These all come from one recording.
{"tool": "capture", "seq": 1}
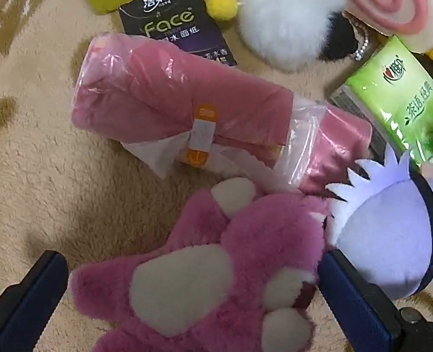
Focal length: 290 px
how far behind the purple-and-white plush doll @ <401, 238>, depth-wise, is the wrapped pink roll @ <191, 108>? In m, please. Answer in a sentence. The gap is 0.025 metres.
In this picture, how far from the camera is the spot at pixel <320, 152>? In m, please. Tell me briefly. Roughly 0.128 metres.
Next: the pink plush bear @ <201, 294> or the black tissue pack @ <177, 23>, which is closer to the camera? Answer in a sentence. The pink plush bear is nearer.
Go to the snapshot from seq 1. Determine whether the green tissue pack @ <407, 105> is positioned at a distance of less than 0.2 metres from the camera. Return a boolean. True
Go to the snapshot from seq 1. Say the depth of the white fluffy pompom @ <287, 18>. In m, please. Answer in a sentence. It's roughly 0.118 metres from the lens.
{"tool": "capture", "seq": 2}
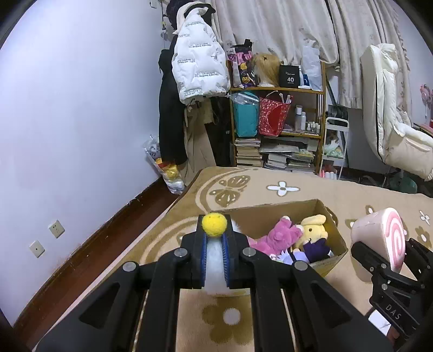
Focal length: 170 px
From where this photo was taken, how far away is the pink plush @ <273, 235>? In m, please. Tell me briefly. 0.299 metres or so.
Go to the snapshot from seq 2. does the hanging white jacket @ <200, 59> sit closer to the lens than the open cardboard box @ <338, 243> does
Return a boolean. False
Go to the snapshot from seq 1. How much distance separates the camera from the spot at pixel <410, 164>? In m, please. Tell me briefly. Roughly 0.119 metres.
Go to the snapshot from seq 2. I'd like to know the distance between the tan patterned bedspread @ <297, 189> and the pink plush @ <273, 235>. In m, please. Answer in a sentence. That's roughly 0.299 metres.
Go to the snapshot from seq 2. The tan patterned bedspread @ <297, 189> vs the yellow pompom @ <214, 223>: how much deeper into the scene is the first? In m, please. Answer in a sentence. The tan patterned bedspread @ <297, 189> is 0.432 metres farther back.
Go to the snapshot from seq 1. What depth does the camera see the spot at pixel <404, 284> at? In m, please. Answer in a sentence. I'd estimate 0.095 metres.
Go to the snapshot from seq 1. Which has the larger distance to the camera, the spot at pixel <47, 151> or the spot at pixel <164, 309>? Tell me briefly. The spot at pixel <47, 151>, by depth.
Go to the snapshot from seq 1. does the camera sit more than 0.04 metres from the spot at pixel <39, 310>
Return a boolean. True
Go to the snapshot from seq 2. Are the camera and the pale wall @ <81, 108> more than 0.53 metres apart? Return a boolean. True
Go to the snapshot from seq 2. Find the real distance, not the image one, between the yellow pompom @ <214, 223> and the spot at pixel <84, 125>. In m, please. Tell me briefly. About 1.065 metres.
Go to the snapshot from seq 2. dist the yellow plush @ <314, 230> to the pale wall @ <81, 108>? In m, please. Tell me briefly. 1.187 metres or so.
